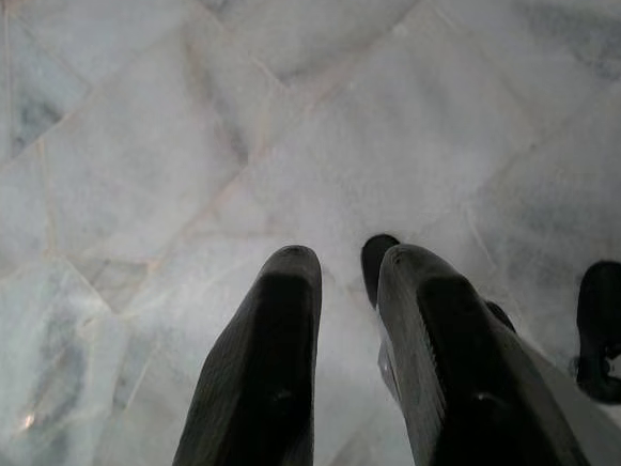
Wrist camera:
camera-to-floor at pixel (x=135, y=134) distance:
0.736 metres
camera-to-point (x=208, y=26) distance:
0.715 metres
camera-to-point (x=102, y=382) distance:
0.745 metres
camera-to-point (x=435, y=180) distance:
0.656 metres
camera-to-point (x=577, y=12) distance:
0.630 metres
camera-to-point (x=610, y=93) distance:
0.621 metres
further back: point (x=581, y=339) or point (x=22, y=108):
point (x=22, y=108)
